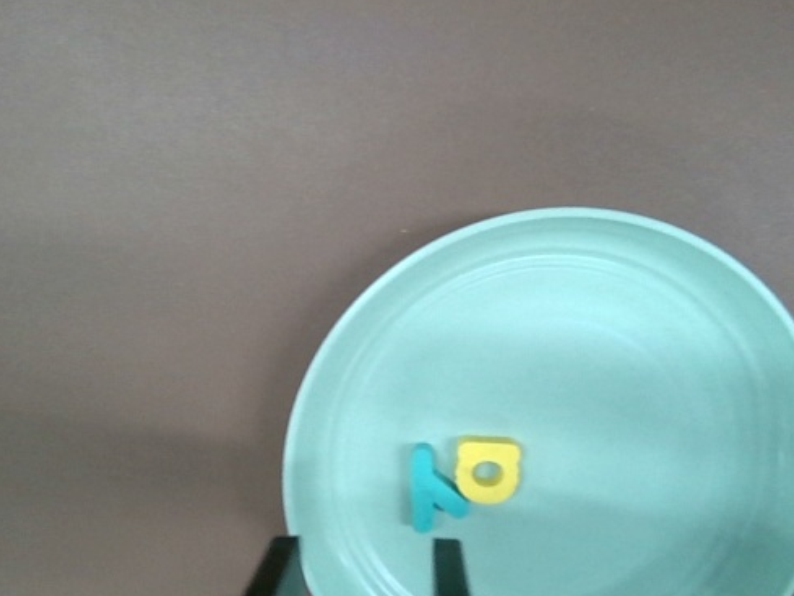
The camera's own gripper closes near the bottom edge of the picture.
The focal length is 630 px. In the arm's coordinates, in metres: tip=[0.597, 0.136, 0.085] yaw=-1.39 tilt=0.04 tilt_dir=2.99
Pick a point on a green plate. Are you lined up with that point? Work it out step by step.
Green plate: at (731, 364)
Where the gripper would land: (382, 470)
Offset right in the image ≈ 0.131 m
Offset up in the image ≈ 0.042 m
Image right, in the arm's axes = (cos(yaw), sin(yaw)) = (cos(-1.39), sin(-1.39)) = (0.180, -0.984)
Image up, in the arm's axes = (-sin(yaw), cos(yaw)) = (0.984, 0.180)
Move = offset right · image right + offset up · image up = 0.131 · (0.180, -0.984) + 0.042 · (0.984, 0.180) = (0.065, -0.121) m
New position = tip + move = (0.597, 0.136) + (0.065, -0.121) = (0.662, 0.015) m
Distance to move = √(0.065² + (-0.121)²) = 0.137 m
Lined up (within 0.02 m)? 0.137 ≥ 0.02, so no
